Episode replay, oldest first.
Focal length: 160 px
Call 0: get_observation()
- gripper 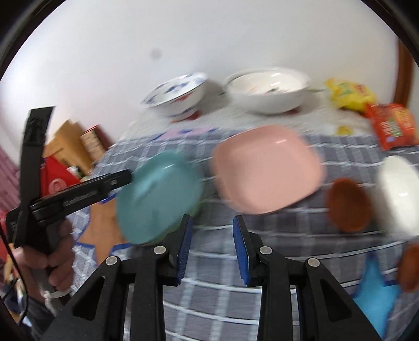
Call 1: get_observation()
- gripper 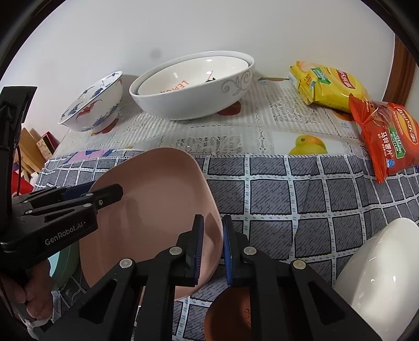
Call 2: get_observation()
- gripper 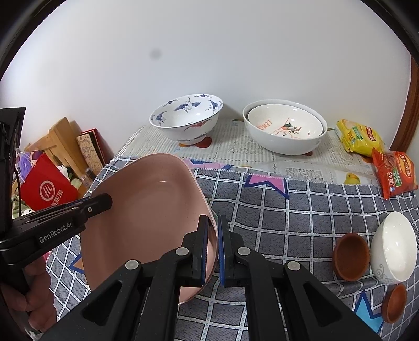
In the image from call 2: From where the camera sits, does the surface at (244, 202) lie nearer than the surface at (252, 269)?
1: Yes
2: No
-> 2
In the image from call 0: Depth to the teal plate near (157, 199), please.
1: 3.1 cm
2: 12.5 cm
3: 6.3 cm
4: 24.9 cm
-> 4
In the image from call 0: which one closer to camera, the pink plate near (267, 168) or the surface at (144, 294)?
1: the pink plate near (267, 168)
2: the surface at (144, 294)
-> 2
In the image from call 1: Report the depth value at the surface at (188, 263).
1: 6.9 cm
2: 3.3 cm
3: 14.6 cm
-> 1
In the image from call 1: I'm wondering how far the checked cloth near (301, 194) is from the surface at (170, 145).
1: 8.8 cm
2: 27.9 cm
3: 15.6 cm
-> 3
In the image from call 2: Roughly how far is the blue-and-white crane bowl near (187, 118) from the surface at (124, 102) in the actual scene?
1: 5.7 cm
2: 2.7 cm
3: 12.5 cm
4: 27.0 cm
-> 4
